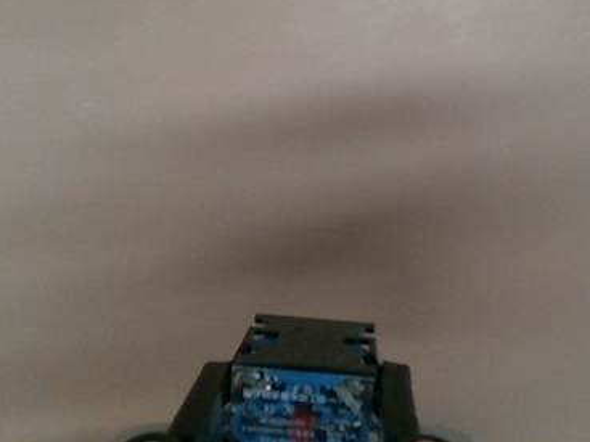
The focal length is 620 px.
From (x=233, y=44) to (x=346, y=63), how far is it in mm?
70

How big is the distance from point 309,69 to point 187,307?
7.05 inches

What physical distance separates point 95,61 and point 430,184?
222 millimetres

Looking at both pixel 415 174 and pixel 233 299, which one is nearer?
pixel 415 174

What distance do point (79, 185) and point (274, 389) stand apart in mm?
301

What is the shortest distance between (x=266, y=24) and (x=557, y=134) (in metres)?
0.188

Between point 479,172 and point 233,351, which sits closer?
point 479,172

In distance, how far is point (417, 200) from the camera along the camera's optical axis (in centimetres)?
38.7

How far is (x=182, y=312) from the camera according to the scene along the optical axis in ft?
1.419

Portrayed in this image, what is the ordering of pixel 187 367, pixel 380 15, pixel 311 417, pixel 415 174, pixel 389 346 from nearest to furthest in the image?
1. pixel 311 417
2. pixel 380 15
3. pixel 415 174
4. pixel 389 346
5. pixel 187 367

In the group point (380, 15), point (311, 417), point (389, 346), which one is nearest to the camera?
point (311, 417)

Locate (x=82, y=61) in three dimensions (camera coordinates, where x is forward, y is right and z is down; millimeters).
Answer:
(395, -132, -100)

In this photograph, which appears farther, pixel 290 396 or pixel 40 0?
pixel 40 0

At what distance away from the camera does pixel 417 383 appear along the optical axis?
421 mm

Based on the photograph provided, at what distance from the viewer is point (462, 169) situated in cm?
37.7

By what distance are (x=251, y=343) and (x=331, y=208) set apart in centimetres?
23.4

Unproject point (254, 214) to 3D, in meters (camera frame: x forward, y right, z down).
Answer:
(0.406, -0.025, -0.005)

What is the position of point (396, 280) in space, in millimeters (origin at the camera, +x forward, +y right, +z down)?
(403, 66, 38)

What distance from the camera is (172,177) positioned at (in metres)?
0.407

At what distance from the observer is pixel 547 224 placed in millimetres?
378

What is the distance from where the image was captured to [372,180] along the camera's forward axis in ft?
1.272

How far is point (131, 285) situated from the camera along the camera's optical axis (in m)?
0.433

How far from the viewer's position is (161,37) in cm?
38.3
